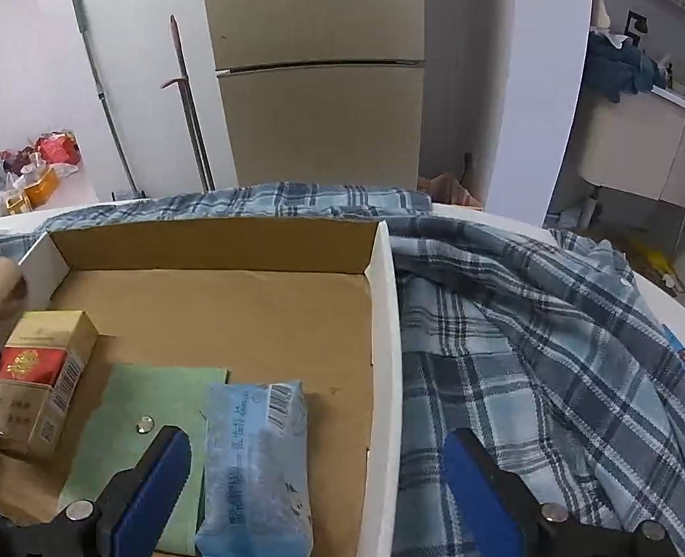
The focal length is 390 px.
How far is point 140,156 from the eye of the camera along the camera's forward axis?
1513mm

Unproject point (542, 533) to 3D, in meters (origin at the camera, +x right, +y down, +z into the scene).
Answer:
(0.044, 0.051, 0.061)

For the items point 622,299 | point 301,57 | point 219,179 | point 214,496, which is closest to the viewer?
point 214,496

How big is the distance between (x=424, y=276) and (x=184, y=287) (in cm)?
14.8

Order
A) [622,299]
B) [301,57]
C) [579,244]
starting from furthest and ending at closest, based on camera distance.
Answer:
1. [301,57]
2. [579,244]
3. [622,299]

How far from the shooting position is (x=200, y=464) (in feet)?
0.465

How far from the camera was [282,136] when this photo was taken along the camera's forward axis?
994 mm

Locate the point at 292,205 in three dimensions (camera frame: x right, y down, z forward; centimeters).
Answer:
(-3.8, -5.7, 29.8)

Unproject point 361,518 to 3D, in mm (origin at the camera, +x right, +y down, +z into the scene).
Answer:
(9, 94, 133)

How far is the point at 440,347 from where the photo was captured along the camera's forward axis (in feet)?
0.651

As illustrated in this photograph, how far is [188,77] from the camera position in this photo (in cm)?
106.7

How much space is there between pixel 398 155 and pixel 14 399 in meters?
1.023

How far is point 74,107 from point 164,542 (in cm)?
186.1

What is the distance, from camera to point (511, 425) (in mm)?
161

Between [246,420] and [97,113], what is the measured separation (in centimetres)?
177.6

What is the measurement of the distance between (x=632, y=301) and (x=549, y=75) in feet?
3.360

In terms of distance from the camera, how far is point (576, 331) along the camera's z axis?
0.571 ft

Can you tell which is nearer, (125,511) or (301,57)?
(125,511)

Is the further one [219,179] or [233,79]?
[219,179]

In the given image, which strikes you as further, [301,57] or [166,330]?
[301,57]

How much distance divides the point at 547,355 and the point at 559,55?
1.060 metres

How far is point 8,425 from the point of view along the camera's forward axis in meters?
0.127

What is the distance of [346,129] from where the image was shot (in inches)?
38.50
